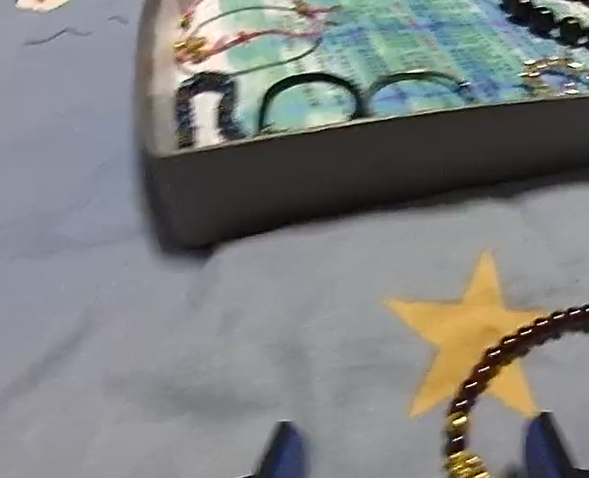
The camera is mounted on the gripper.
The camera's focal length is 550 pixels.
Need depth of point (80, 387) from the camera. Round it.

approx. 13 centimetres

How much farther into the scene does point (389, 89) lie than point (349, 415)? Round it.

approx. 9 centimetres

depth check: point (553, 470) vs point (79, 127), which is farther

point (79, 127)

Please tell me the depth of point (376, 23) as seen from the camera. Round it.

approx. 26 centimetres

